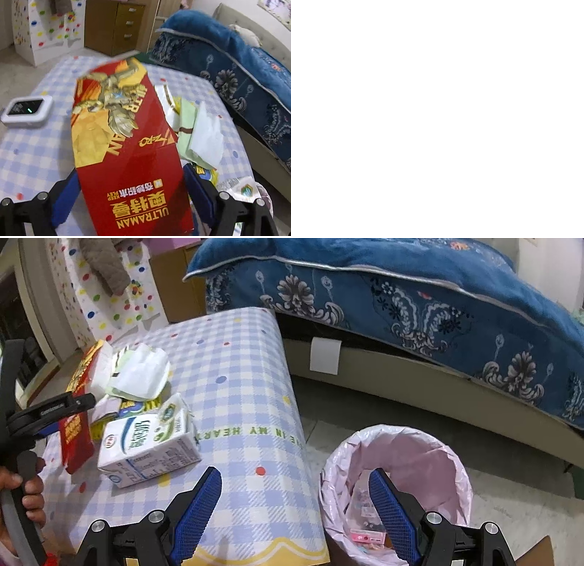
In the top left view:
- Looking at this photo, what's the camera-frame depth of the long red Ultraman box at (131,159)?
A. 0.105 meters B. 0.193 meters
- A
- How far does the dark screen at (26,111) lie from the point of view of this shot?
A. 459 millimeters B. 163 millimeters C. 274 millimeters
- B
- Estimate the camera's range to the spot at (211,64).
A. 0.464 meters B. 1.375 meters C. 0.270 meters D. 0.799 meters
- A
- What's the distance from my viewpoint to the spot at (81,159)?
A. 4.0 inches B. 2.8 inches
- A
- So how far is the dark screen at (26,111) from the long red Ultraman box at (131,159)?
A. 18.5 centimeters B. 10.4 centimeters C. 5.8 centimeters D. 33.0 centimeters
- A
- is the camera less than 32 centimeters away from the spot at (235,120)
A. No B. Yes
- A
